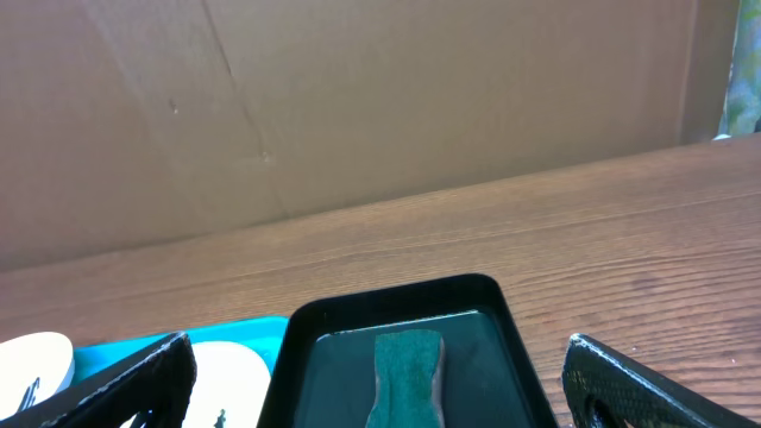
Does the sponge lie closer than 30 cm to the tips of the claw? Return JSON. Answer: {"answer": true}
